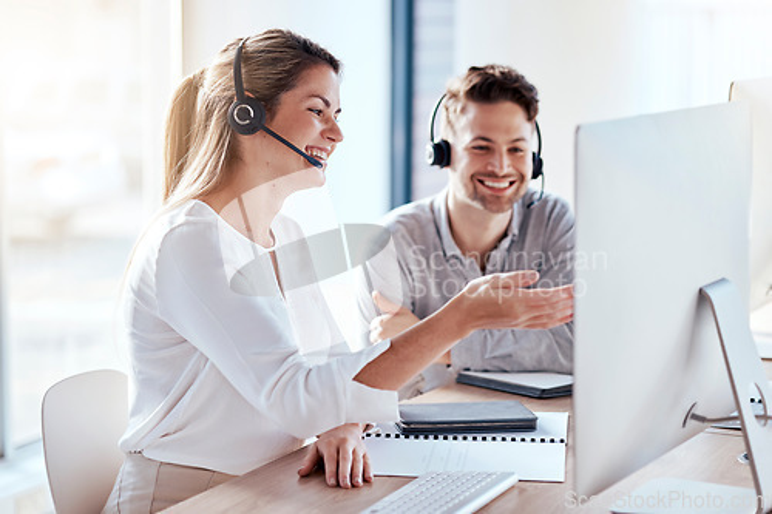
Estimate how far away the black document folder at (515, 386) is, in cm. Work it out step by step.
Endpoints: (456, 382), (573, 383)
Real size ~ 17.6 cm
Apparent size = sqrt((573 - 456)**2 + (383 - 382)**2) = 117 px
Focal length ~ 1670 px
Distance = focal length * real size / apparent size = 1670 * 17.6 / 117 = 251.2 cm
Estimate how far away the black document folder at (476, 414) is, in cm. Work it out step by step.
Endpoints: (400, 418), (536, 415)
Real size ~ 18.6 cm
Apparent size = sqrt((536 - 400)**2 + (418 - 415)**2) = 136 px
Distance = focal length * real size / apparent size = 1670 * 18.6 / 136 = 228.4 cm
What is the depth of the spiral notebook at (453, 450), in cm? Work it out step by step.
Endpoints: (366, 446), (566, 446)
Real size ~ 26.5 cm
Apparent size = 566 - 366 = 200 px
Distance = focal length * real size / apparent size = 1670 * 26.5 / 200 = 221.3 cm
